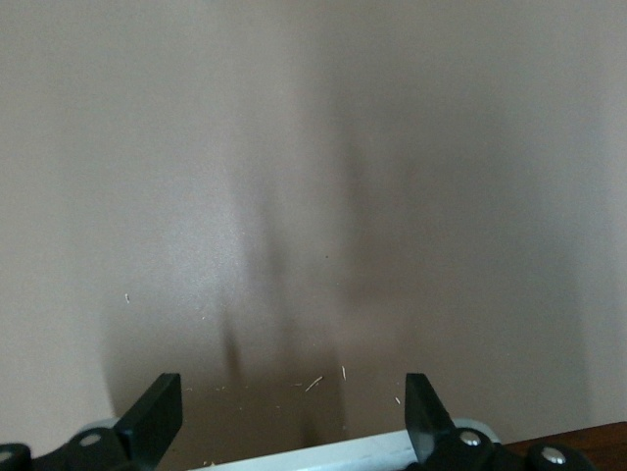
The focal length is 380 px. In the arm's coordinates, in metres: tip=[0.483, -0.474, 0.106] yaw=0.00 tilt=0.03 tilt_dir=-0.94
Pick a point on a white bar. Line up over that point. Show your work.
White bar: pixel (343, 453)
Spot straight below the gripper: (299, 307)
Gap right in the picture ≈ 0.020 m
Gap up in the picture ≈ -0.021 m
Picture right, in the arm's axes = (cos(yaw), sin(yaw)) = (cos(0.00), sin(0.00)) = (1.000, 0.000)
Picture up, in the arm's axes = (-sin(yaw), cos(yaw)) = (0.000, 1.000)
Move = gap right × picture right + gap up × picture up = 0.020 × (1.000, 0.000) + (-0.021) × (0.000, 1.000) = (0.020, -0.021) m
Goal = tip + move = (0.483, -0.474) + (0.020, -0.021) = (0.503, -0.495) m
Distance to move = √(0.020² + (-0.021)²) = 0.029 m
Lined up to begin with (within 0.02 m)? 0.029 ≥ 0.02, so no
